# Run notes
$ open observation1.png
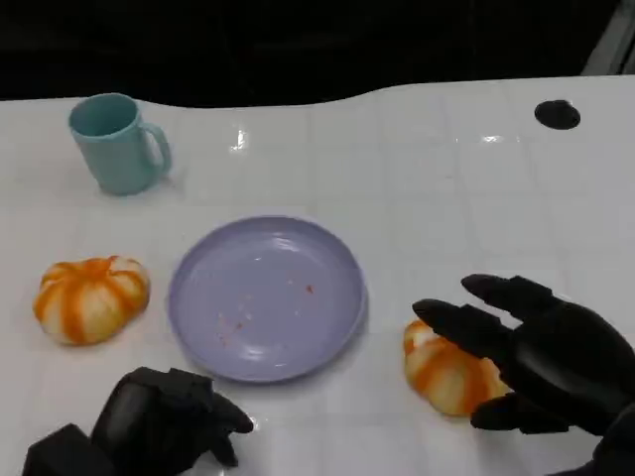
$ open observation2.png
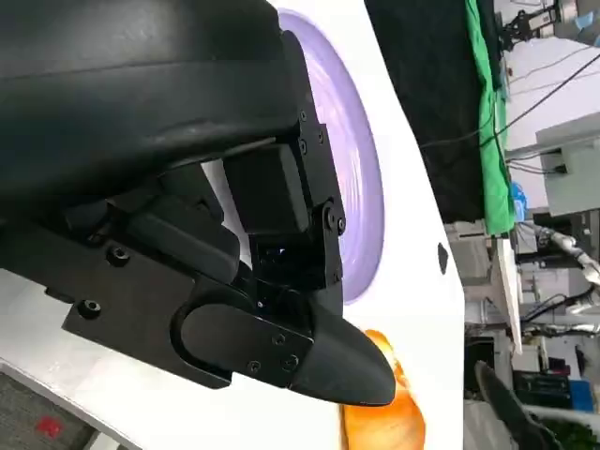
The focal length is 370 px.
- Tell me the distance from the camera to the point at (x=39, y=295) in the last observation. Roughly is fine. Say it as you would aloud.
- Twelve centimetres
